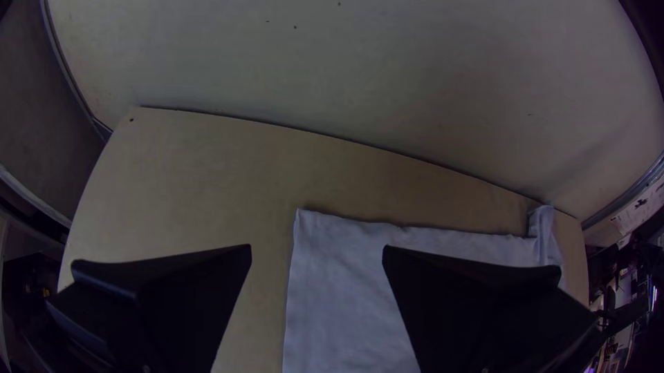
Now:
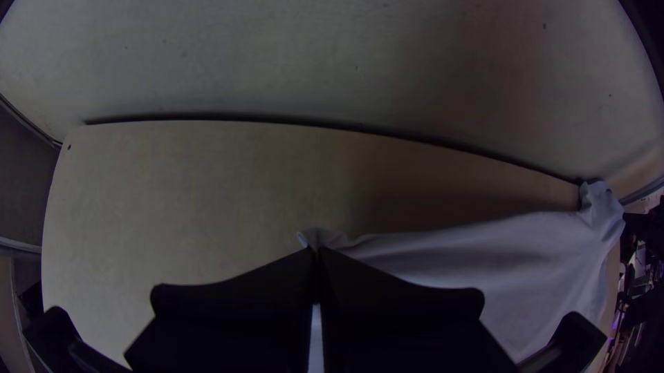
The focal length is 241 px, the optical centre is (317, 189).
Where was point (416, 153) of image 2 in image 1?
[384, 157]
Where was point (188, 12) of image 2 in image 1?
[268, 54]
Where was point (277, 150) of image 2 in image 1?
[301, 145]
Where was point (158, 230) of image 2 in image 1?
[217, 181]
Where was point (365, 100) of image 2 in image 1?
[355, 122]
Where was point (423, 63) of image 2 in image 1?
[389, 101]
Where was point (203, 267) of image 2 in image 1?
[248, 205]
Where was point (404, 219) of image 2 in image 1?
[375, 191]
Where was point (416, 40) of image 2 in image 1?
[385, 88]
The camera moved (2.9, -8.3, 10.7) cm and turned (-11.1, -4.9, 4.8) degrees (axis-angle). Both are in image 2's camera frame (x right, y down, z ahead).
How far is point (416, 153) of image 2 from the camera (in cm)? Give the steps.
Same point in image 1: (384, 157)
Lens distortion: too large to triangulate
Depth ≈ 19.3 cm
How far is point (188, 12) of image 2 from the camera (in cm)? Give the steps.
Same point in image 1: (268, 54)
Lens distortion: too large to triangulate
Depth ≈ 9.9 cm
